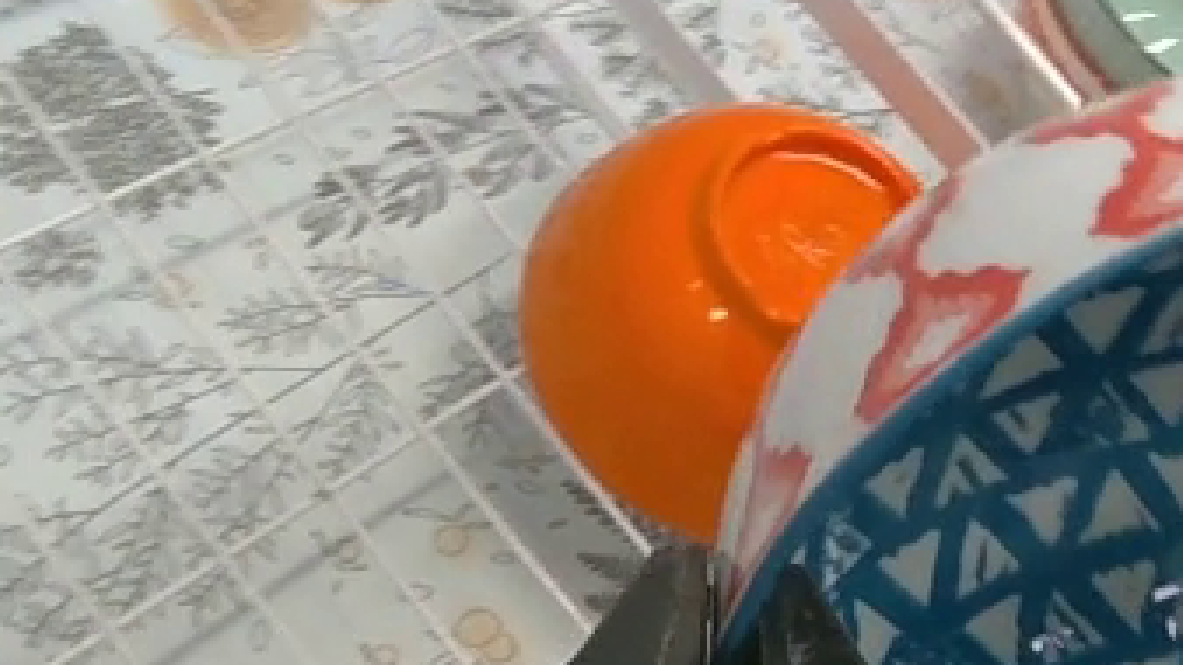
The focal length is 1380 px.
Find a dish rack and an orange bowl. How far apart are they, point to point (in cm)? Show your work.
Dish rack: pixel (183, 390), depth: about 33.9 cm
Orange bowl: pixel (673, 271), depth: about 30.1 cm
Gap in the image plane: about 12.6 cm
Depth gap = 33.9 - 30.1 = 3.8 cm
Total distance = sqrt(gap in the image plane^2 + depth gap^2) = sqrt(12.6^2 + 3.8^2) = 13.2 cm
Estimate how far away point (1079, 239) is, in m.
0.112
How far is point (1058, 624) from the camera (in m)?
0.191
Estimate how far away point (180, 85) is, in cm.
37.7
